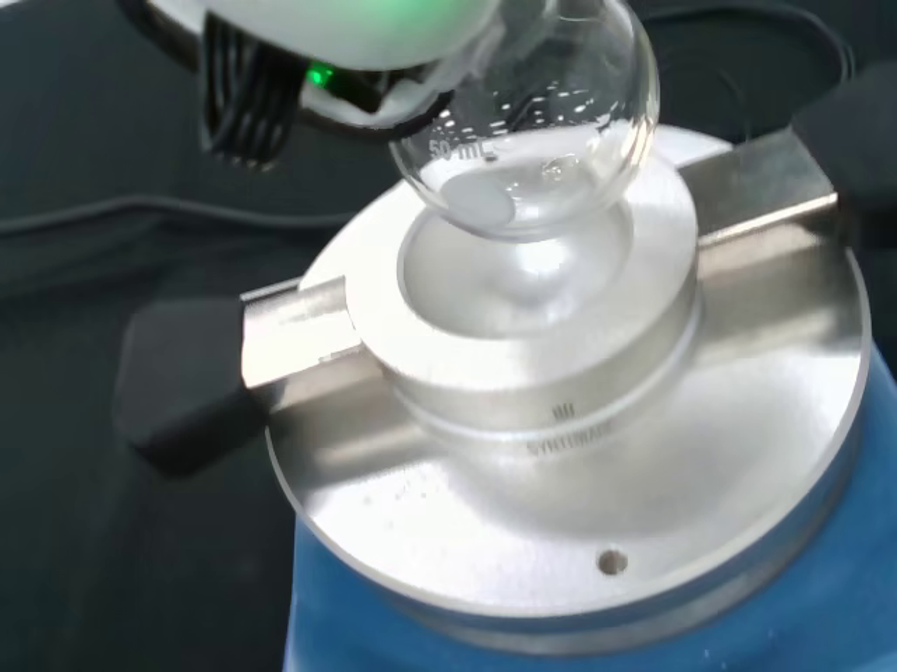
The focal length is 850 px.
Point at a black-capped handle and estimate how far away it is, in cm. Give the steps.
Pixel: (185, 406)
Edge pixels: (115, 400), (242, 374)
Size in pixels = sqrt((242 - 115)^2 + (400 - 374)^2) = 130 px
Actual size: about 2.9 cm
Depth = focal length * actual size / size in pixels = 850 * 2.9 / 130 = 19.0 cm
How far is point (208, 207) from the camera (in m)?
0.416
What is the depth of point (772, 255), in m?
0.184
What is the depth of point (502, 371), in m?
0.167
